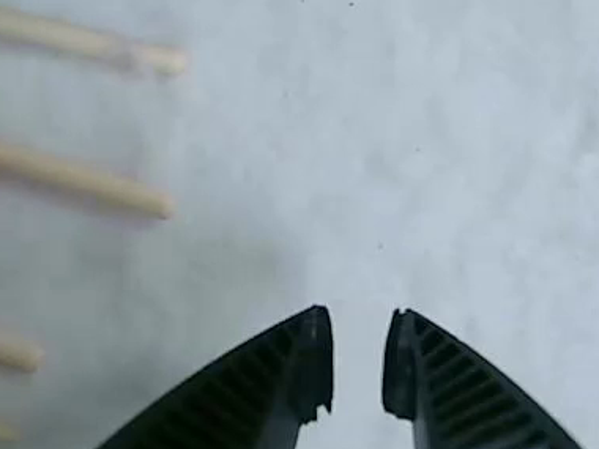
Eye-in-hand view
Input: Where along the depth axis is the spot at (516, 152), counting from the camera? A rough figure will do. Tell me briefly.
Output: 20 centimeters from the camera.
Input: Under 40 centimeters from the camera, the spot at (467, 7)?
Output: Yes.
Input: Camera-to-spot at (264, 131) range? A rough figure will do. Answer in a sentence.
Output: The spot at (264, 131) sits about 19 centimeters away.
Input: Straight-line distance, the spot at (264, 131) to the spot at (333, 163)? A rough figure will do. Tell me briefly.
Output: Looks like 2 centimeters.
